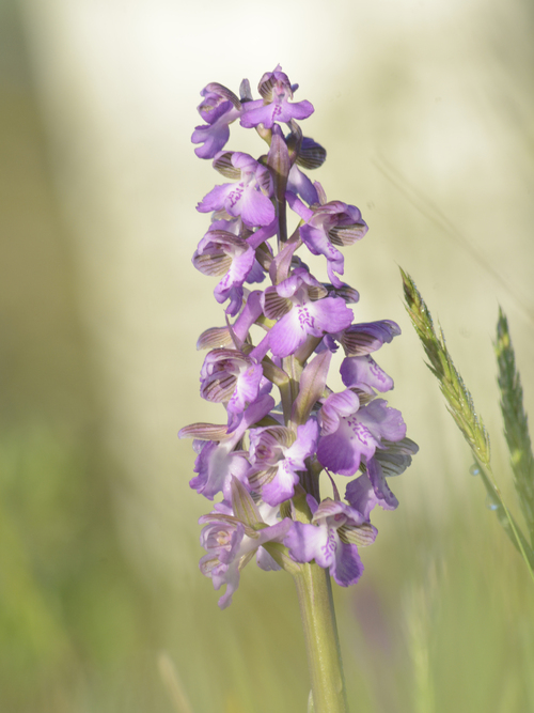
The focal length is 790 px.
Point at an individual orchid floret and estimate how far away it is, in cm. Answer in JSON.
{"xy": [237, 541], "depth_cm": 13.9}
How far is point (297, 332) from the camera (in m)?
0.142
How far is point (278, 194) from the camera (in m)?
0.152
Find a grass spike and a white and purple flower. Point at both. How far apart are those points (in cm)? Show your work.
Grass spike: at (445, 372), depth ≈ 13.0 cm
White and purple flower: at (332, 539), depth ≈ 13.9 cm
Offset in the image plane ≈ 3.4 cm
Depth offset = 13.9 - 13.0 = 0.9 cm
Distance = √(offset in the image plane² + depth offset²) = √(3.4² + 0.9²) = 3.5 cm
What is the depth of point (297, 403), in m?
0.143
